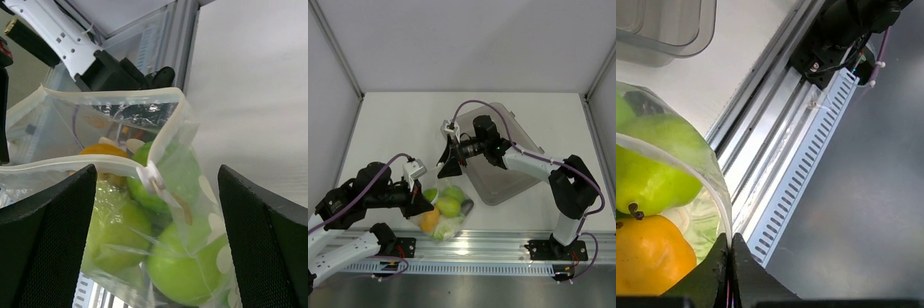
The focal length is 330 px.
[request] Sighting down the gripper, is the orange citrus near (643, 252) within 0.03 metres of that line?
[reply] No.
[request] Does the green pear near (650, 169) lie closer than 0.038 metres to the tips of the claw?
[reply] No.
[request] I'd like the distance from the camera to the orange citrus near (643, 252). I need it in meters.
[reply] I'd estimate 0.188 metres.
